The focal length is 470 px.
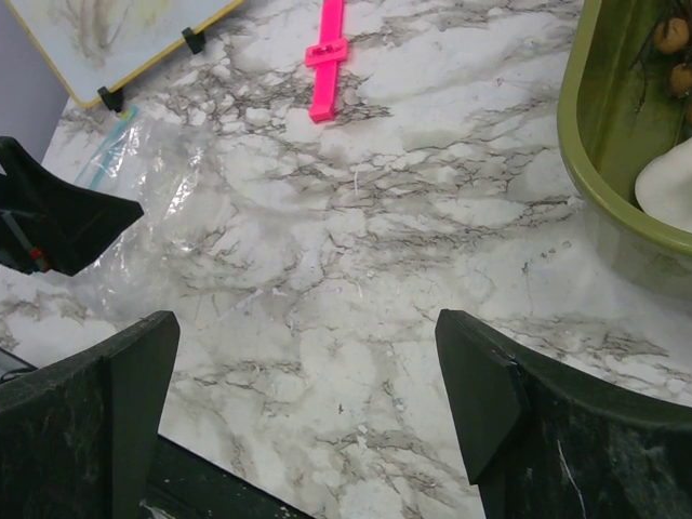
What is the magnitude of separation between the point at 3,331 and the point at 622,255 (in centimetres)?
73.0

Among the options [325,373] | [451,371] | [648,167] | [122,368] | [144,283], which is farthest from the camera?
[144,283]

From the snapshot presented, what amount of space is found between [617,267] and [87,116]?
0.71 metres

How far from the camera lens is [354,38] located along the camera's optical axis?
51.4 centimetres

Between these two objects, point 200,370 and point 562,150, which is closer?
point 562,150

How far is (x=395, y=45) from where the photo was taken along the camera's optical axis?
490mm

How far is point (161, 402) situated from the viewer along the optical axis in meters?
0.13

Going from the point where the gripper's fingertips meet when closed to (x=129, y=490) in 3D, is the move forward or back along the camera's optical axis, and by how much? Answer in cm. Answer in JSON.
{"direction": "back", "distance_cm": 3.9}

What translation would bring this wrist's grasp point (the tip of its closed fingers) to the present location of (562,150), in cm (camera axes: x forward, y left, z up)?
(7.7, -11.5, 7.1)

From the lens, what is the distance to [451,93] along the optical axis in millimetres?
448

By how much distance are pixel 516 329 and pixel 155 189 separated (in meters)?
0.45

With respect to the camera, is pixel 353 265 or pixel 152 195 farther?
pixel 152 195

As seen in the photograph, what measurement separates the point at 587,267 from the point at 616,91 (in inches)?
5.24

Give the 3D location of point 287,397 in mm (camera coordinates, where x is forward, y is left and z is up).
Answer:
(431, 55, -128)

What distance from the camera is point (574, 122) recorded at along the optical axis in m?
0.23

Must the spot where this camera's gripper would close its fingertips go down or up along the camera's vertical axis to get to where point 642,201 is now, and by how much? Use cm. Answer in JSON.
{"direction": "up", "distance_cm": 5.9}

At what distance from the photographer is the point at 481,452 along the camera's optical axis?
0.11 meters

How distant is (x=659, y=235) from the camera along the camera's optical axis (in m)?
0.20

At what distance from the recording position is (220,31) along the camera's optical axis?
23.92 inches

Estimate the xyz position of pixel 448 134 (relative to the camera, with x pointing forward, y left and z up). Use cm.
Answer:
(43.8, -9.4, 11.6)

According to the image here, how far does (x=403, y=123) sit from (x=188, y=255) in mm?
275

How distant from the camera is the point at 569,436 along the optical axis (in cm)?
7.2

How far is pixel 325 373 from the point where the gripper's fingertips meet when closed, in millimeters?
286

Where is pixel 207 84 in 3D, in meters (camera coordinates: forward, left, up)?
(0.590, 0.177, 0.222)

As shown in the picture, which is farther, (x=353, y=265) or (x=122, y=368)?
(x=353, y=265)

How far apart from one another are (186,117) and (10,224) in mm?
322

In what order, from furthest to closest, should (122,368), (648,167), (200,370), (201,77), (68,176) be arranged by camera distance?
(68,176)
(201,77)
(200,370)
(648,167)
(122,368)
